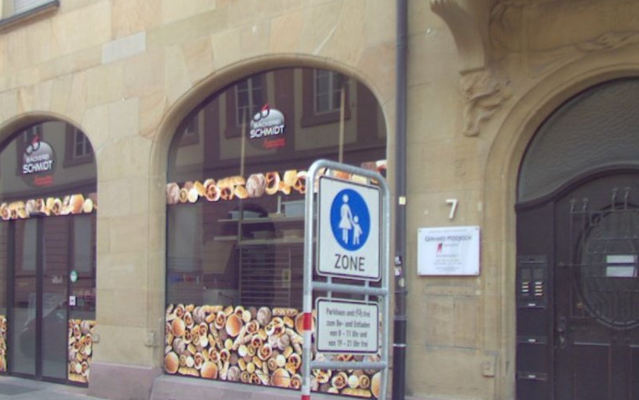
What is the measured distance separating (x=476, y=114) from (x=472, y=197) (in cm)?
67

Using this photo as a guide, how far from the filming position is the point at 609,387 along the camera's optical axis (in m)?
6.65

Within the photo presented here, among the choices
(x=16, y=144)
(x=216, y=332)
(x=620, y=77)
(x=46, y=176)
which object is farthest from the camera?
(x=16, y=144)

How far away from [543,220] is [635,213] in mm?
666

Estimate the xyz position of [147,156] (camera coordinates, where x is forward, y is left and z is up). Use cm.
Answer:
(936, 202, 51)

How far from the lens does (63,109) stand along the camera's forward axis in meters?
10.3

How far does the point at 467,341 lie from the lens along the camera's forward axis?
698cm

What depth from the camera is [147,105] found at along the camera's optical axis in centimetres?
943

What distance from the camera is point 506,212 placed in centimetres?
699

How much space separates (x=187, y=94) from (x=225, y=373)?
307 centimetres

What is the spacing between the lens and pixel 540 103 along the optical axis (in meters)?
6.92

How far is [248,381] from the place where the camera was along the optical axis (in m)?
8.51

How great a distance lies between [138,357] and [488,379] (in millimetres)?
4186

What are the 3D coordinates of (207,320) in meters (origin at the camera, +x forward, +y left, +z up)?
(8.87, 1.25, -1.30)

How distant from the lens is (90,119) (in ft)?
32.8

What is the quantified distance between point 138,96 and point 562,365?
5497 millimetres

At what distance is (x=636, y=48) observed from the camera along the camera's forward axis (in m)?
6.59

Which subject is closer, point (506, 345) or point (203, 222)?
point (506, 345)

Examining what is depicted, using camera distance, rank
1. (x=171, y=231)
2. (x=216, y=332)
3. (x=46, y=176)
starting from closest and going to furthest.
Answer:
(x=216, y=332) → (x=171, y=231) → (x=46, y=176)

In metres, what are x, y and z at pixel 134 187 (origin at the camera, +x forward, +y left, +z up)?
(9.43, 2.20, 0.15)

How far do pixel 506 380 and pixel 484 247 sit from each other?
1065 mm

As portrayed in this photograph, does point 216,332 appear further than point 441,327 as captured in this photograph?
Yes

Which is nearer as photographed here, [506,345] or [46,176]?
[506,345]
